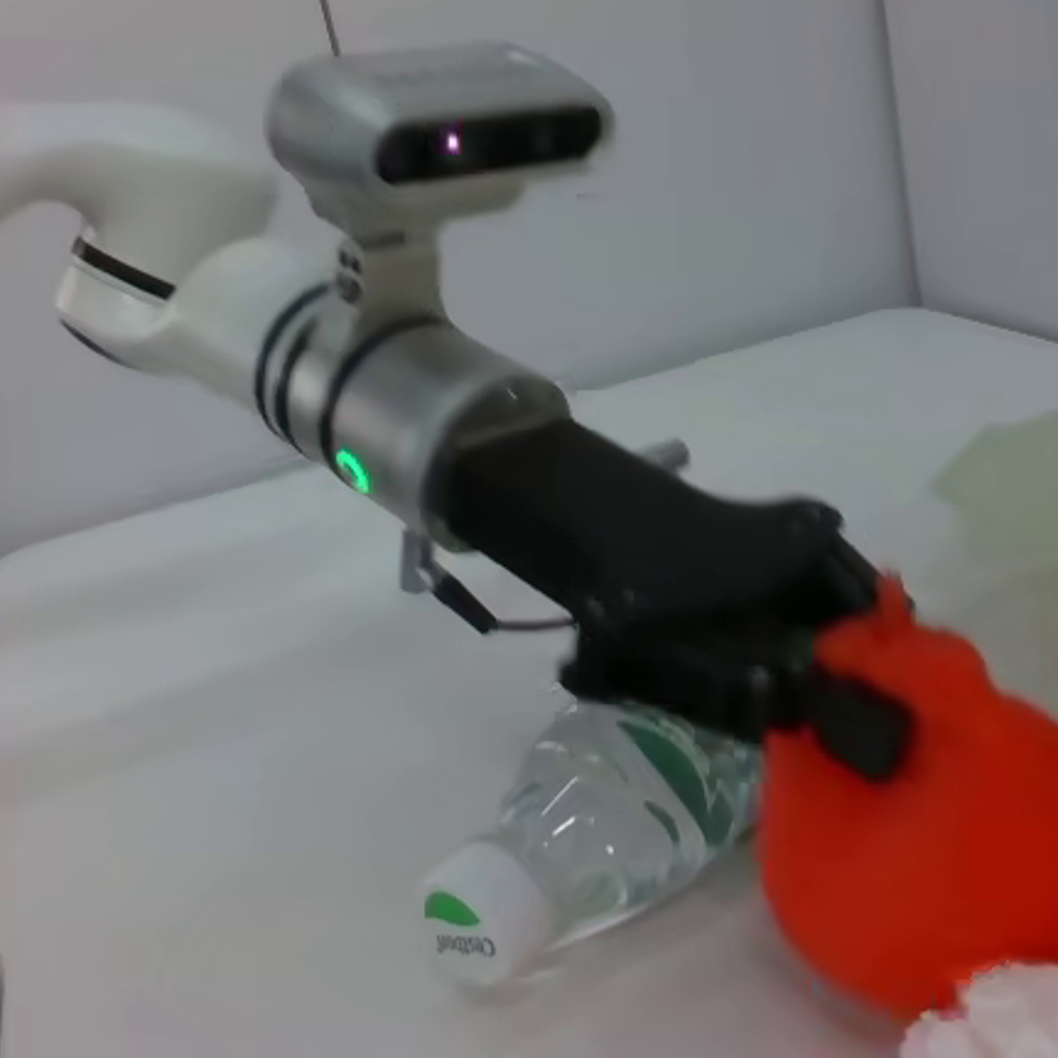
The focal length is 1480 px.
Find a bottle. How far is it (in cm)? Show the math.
Position in the image: (629, 799)
Endpoints: (519, 778), (647, 906)
Span in pixels = √((647 - 519)² + (906 - 778)²) = 181 px
True span ≈ 4.9 cm
Distance = focal length · true span / span in pixels = 1480 · 4.9 / 181 = 40.1 cm
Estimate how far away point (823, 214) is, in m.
0.992
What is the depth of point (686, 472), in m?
0.776
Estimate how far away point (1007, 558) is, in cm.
52.4
